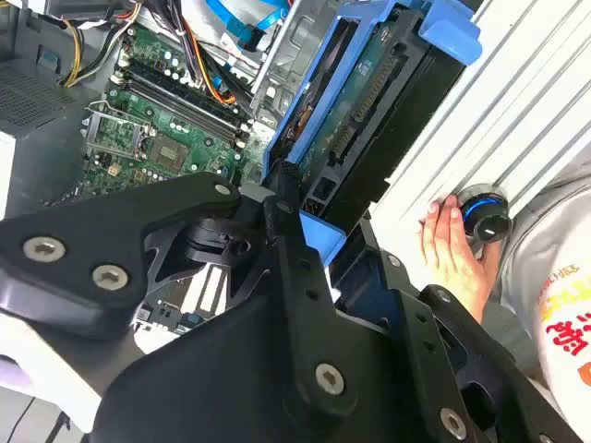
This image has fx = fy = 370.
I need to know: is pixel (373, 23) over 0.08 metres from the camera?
yes

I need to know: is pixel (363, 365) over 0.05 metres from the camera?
yes

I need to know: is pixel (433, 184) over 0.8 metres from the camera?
no

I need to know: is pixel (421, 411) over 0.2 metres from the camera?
no

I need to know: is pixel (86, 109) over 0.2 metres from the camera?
yes

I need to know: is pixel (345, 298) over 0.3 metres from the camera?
no

